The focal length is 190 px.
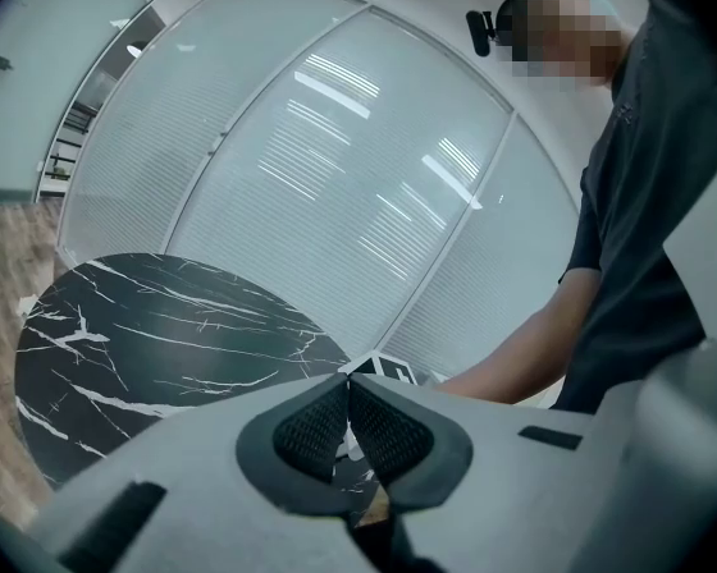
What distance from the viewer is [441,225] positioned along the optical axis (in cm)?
84.6

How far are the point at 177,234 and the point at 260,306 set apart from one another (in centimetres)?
55.2

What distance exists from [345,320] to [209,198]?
796mm

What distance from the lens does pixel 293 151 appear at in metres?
0.661

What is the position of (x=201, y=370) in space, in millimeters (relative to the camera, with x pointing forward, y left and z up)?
(259, 267, -148)

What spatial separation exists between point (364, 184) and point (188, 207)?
767mm

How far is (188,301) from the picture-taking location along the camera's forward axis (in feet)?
1.216

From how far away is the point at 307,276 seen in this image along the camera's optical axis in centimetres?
78.6

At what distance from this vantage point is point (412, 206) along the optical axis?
2.633 ft

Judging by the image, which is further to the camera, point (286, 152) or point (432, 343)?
point (432, 343)

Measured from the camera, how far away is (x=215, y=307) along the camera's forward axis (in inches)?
16.81

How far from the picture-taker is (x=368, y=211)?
77.4 centimetres

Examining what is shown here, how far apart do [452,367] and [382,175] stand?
1.089 m

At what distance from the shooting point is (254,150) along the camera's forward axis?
2.048ft

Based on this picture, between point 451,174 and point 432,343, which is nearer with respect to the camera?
point 451,174

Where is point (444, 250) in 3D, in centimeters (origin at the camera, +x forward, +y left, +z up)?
(86.7, -40.9, 17.0)

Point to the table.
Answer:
(155,324)

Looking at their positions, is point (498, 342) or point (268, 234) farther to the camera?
point (498, 342)
